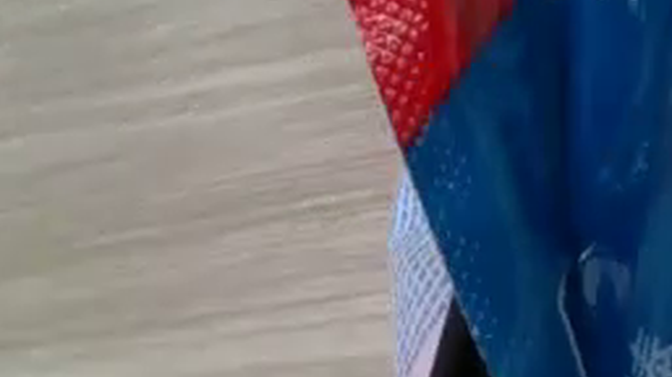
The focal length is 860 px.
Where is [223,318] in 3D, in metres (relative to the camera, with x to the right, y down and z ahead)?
(-0.035, 0.043, 0.291)

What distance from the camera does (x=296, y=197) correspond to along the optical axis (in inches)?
10.70

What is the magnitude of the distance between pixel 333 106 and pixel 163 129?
5.9 cm

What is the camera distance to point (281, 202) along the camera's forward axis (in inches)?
10.80

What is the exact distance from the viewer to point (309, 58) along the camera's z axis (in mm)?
262

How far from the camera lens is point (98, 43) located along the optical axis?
0.956ft

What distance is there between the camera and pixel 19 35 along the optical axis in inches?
11.94

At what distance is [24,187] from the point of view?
314 millimetres

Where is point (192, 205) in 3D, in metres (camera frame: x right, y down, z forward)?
(-0.044, 0.006, 0.288)

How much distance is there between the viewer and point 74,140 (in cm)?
30.2

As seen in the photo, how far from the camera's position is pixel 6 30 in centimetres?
30.5

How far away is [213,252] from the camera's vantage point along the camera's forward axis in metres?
0.288

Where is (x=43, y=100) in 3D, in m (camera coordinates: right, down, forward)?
(-0.093, -0.028, 0.304)

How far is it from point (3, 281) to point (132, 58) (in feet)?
0.321
